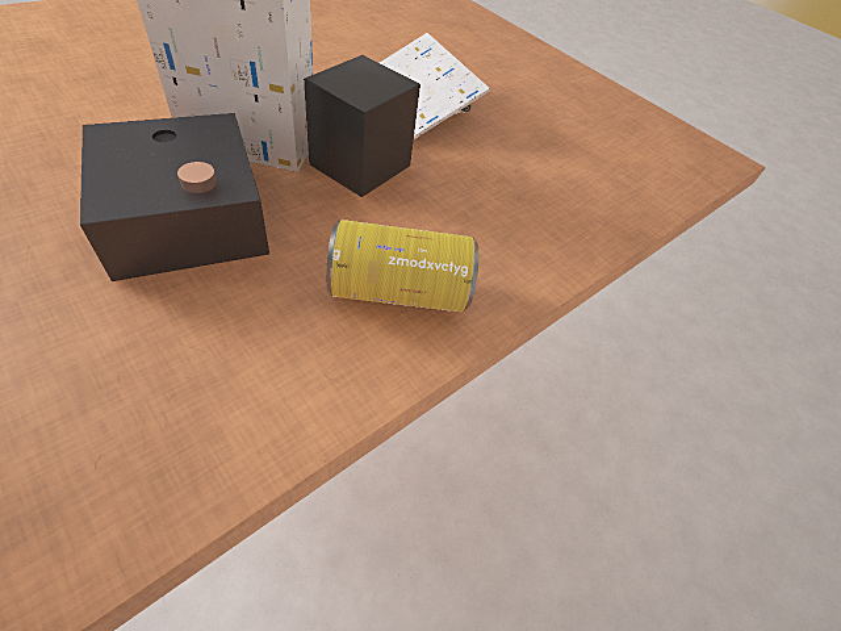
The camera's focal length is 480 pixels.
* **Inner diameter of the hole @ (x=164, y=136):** 2.0 cm
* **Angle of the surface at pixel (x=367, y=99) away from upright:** 90°
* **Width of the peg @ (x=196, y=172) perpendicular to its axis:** 2.8 cm
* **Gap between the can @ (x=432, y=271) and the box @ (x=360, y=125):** 9.3 cm
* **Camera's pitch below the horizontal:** 51°
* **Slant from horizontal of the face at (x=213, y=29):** 90°
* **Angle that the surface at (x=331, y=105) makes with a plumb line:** 0°
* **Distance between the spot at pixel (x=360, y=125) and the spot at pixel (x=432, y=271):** 17.4 cm
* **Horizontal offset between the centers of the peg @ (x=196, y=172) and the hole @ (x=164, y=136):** 7.7 cm
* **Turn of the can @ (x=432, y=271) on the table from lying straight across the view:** 3°
